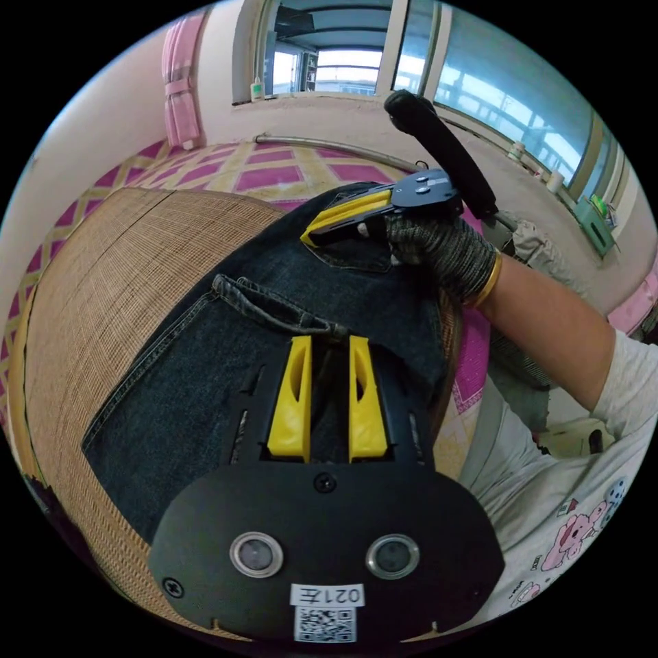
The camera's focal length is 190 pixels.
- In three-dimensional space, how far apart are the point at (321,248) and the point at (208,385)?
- Estimated: 210mm.
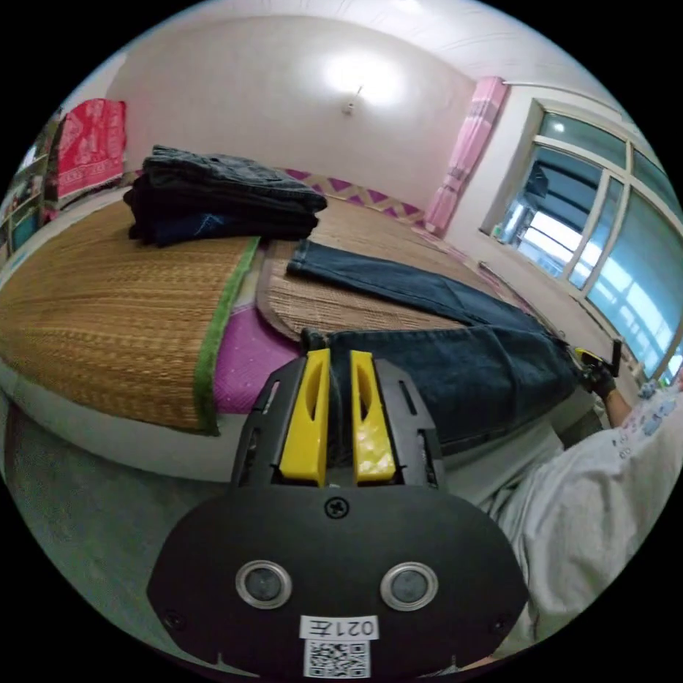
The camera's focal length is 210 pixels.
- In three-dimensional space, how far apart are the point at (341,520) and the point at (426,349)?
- Estimated: 267mm.
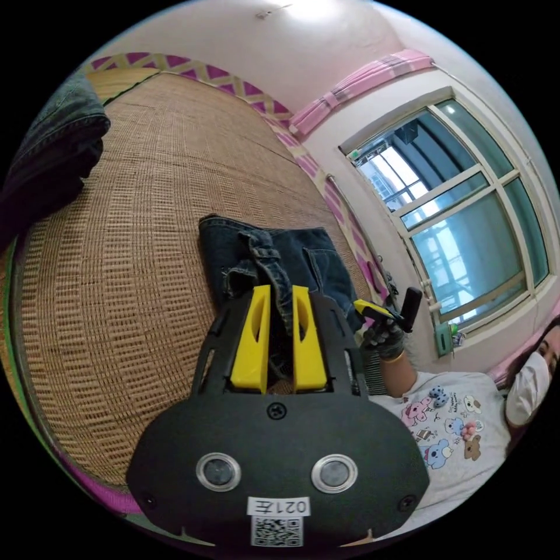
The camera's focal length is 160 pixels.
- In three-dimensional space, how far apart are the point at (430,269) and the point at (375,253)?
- Estimated: 575mm.
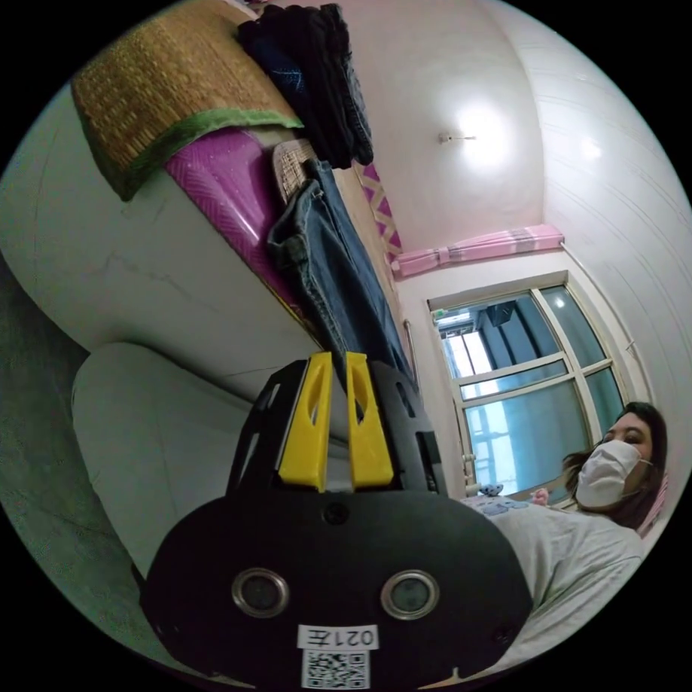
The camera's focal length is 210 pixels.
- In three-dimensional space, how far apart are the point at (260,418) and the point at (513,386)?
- Estimated: 2124mm.
